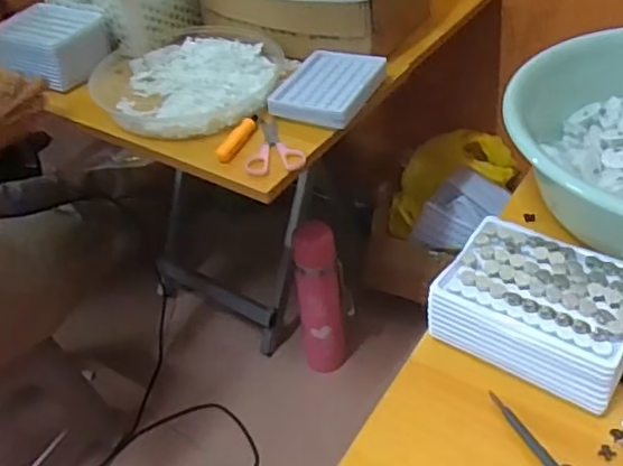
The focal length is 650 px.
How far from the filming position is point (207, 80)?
0.736 meters

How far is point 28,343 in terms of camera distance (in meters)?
0.777

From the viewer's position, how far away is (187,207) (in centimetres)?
110.5

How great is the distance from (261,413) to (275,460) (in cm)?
8.0

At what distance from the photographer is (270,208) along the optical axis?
1149mm

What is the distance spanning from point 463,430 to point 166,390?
0.687 metres

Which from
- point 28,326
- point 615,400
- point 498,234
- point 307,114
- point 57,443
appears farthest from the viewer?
point 57,443

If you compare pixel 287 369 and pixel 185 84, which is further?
pixel 287 369

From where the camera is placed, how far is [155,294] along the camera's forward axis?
3.550 feet

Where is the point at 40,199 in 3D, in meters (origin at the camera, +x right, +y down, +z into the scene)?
(-0.408, -0.050, 0.981)

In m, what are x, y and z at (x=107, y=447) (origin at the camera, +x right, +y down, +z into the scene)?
(-0.296, 0.311, 0.942)

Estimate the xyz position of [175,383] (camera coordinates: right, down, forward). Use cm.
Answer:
(-21.5, 23.8, 102.8)

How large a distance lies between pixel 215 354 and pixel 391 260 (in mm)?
319

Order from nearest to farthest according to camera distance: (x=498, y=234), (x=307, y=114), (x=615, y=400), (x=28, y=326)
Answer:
1. (x=615, y=400)
2. (x=498, y=234)
3. (x=307, y=114)
4. (x=28, y=326)

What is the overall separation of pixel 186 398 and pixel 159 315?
14.5cm

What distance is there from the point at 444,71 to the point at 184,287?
599mm

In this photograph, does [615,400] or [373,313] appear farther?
[373,313]

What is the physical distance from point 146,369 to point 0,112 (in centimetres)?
51.4

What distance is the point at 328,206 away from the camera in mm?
1064

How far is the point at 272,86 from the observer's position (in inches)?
28.55

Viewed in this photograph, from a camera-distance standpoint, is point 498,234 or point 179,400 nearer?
point 498,234

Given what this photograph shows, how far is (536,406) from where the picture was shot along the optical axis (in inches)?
17.15

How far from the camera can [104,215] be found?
0.965 m
